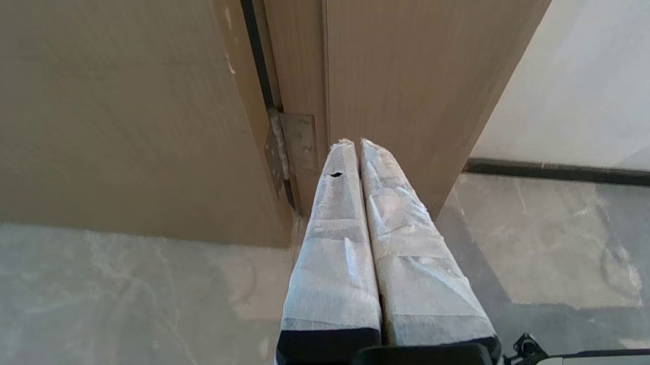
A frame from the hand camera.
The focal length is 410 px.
lens-to-pixel 238,270 distance	29.8 inches
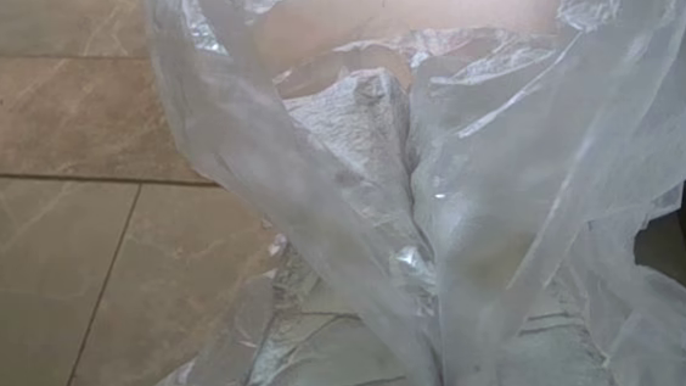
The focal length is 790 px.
lens-to-pixel 41,217 distance	39.8 inches
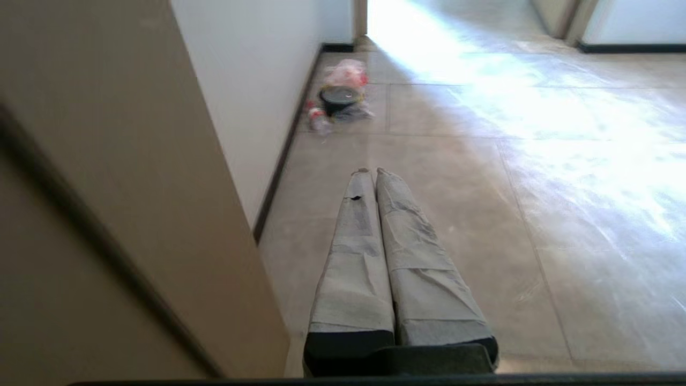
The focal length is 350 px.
lens-to-pixel 477,143 distance	50.9 inches
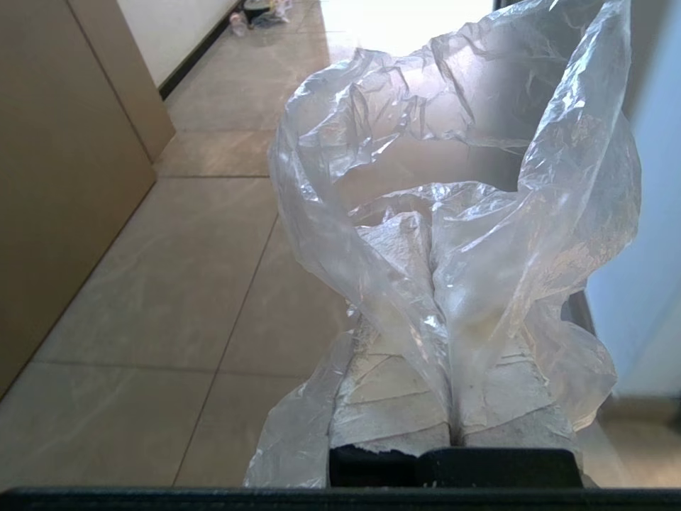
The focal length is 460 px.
lens-to-pixel 220,194 distance	51.7 inches
